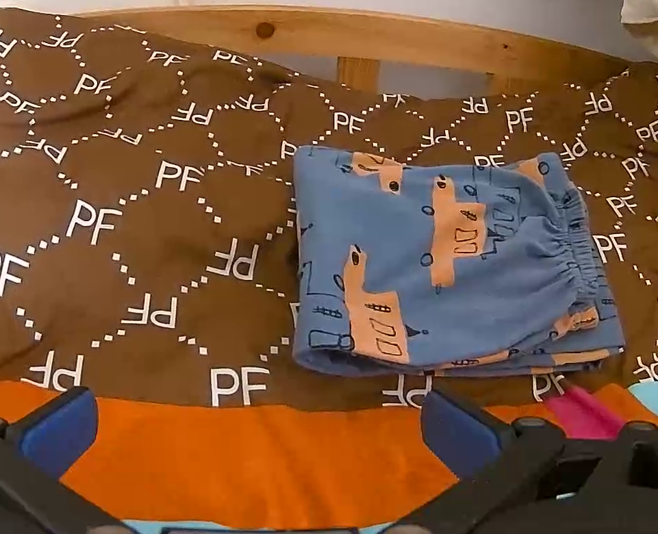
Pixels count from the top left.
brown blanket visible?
Yes.
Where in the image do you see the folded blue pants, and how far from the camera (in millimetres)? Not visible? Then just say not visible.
(450, 266), 314 mm
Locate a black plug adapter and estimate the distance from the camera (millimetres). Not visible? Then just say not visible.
not visible
